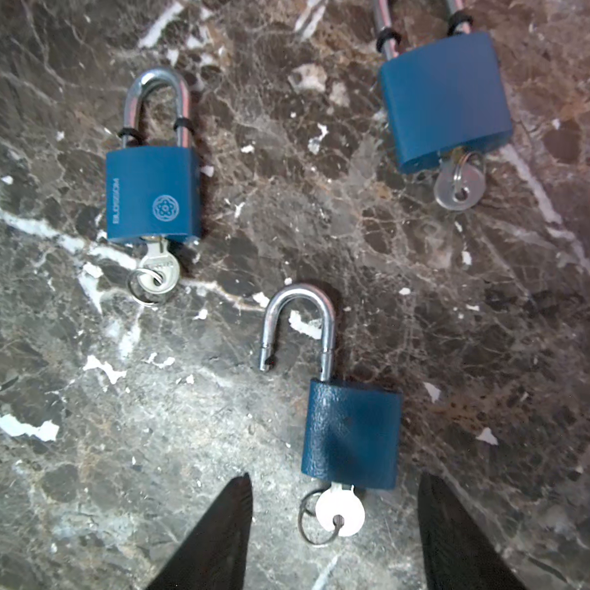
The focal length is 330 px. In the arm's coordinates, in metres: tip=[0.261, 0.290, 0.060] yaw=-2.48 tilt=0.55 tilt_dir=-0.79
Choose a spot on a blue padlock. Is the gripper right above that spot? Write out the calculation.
Blue padlock: pixel (350, 434)
Where the gripper would land: (334, 453)
Error right in the image ~ 0.006 m
Error up in the image ~ 0.006 m
Image right, in the arm's axes = (cos(yaw), sin(yaw)) = (cos(-2.48), sin(-2.48)) = (-0.789, -0.614)
Image up, in the arm's axes = (-sin(yaw), cos(yaw)) = (0.614, -0.789)
Move = error right * image right + error up * image up = 0.006 * (-0.789, -0.614) + 0.006 * (0.614, -0.789) = (-0.001, -0.008) m
New position = tip + move = (0.261, 0.290) + (-0.001, -0.008) = (0.260, 0.282) m
Distance to move = sqrt((-0.001)**2 + (-0.008)**2) = 0.008 m
Lined up (within 0.02 m)? 0.008 < 0.02, so yes
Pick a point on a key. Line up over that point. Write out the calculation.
Key: pixel (339, 513)
Where the gripper would land: (334, 453)
Error right in the image ~ 0.001 m
Error up in the image ~ -0.025 m
Image right, in the arm's axes = (cos(yaw), sin(yaw)) = (cos(-2.48), sin(-2.48)) = (-0.789, -0.614)
Image up, in the arm's axes = (-sin(yaw), cos(yaw)) = (0.614, -0.789)
Move = error right * image right + error up * image up = 0.001 * (-0.789, -0.614) + (-0.025) * (0.614, -0.789) = (-0.016, 0.019) m
New position = tip + move = (0.261, 0.290) + (-0.016, 0.019) = (0.245, 0.309) m
Distance to move = sqrt((-0.016)**2 + 0.019**2) = 0.025 m
Lined up to begin with (within 0.02 m)? 0.025 >= 0.02, so no
